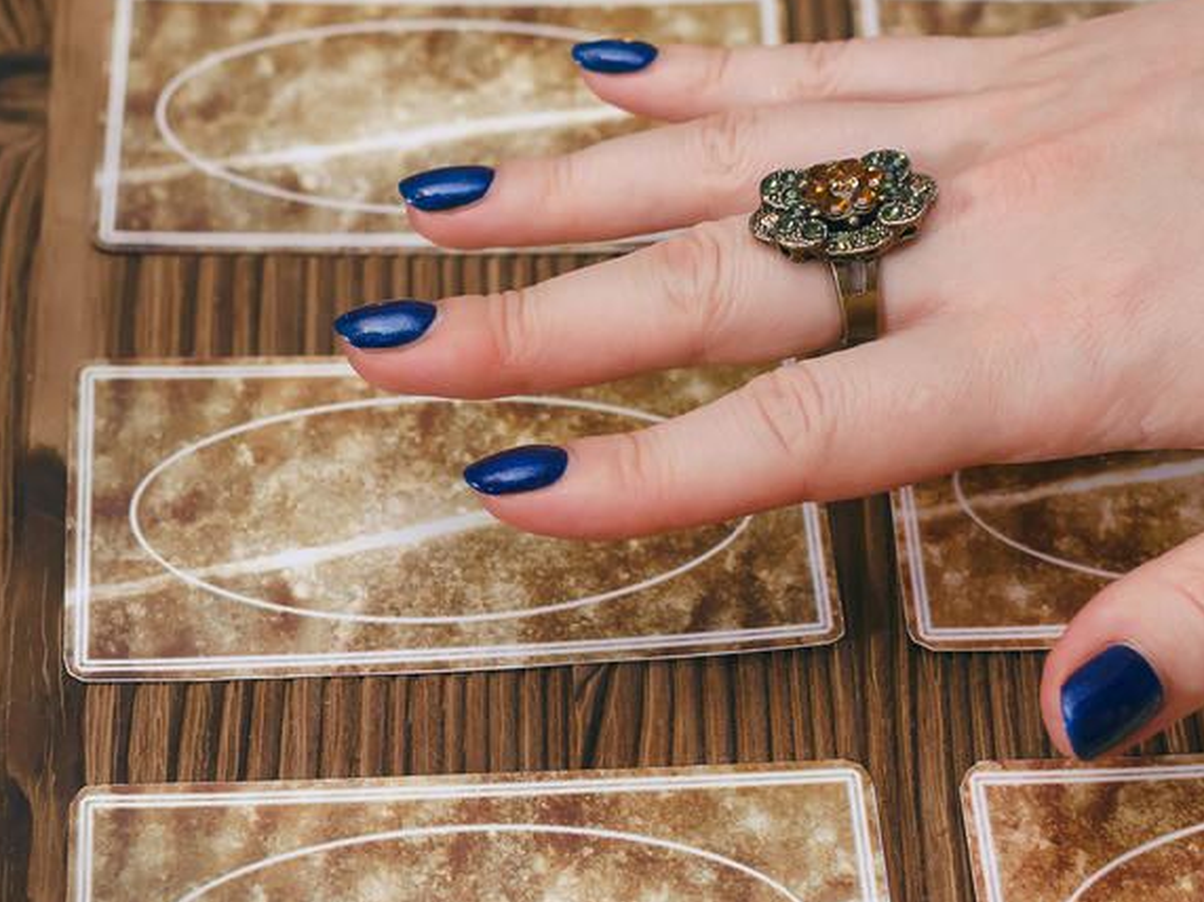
estimated 3D distance, the point at (1006, 405) to the ornate ring at (846, 224) - 3.7 cm
measured depth of the ornate ring at (846, 224) - 33.3 cm
camera range to the tarot card at (1169, 500) - 34.9 cm
measured depth of the point at (232, 298) - 37.0 cm
